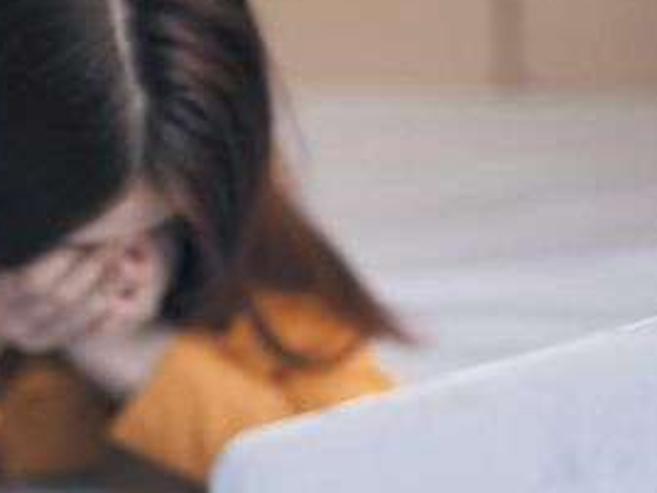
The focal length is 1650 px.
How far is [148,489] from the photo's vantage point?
88 centimetres

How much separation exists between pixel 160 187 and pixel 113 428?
156mm

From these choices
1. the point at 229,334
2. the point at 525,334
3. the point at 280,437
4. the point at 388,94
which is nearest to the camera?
the point at 280,437

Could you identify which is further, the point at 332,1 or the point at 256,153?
the point at 332,1

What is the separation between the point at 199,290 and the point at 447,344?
0.24 meters

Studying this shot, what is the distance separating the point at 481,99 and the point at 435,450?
4.77 ft

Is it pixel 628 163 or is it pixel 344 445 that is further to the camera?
pixel 628 163

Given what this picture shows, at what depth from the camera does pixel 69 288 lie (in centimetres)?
76

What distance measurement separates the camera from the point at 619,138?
1566 millimetres

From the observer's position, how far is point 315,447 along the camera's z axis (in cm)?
38

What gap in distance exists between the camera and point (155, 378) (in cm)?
83

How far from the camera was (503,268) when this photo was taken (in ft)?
3.93

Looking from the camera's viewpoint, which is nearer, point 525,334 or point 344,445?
point 344,445

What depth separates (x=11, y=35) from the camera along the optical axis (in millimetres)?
711

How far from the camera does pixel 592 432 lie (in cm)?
43

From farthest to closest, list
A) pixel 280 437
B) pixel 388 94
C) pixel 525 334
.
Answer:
1. pixel 388 94
2. pixel 525 334
3. pixel 280 437

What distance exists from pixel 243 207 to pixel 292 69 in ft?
3.84

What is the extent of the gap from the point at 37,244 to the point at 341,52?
1.25 m

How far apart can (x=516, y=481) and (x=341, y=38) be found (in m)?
1.55

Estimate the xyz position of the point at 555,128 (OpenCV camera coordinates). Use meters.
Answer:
(0.22, -0.12, 1.63)

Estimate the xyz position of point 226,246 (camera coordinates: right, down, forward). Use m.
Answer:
(-0.05, 0.00, 0.81)

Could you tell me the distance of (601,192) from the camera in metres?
1.38

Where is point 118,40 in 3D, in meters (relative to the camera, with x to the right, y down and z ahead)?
(-0.09, -0.09, 0.71)
